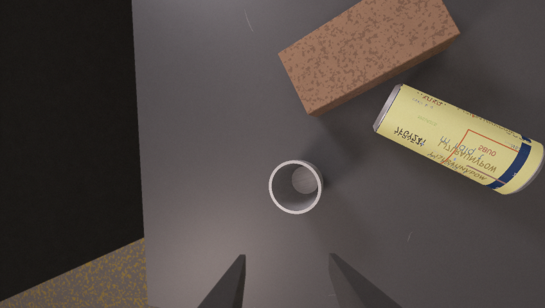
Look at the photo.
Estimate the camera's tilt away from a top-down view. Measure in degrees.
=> 19 degrees
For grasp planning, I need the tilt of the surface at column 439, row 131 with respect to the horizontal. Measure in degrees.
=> 5 degrees
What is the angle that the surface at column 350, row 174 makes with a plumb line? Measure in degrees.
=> 90 degrees
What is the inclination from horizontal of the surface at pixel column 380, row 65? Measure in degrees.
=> 0 degrees
